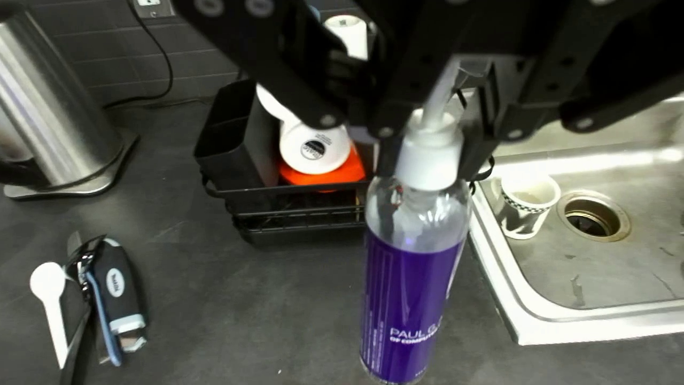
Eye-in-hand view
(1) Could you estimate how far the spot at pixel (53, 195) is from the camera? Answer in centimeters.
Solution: ~54.6 cm
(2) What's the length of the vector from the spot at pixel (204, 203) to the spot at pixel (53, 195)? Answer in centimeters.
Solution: ~22.6 cm
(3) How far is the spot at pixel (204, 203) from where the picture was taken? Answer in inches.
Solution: ~20.1 in
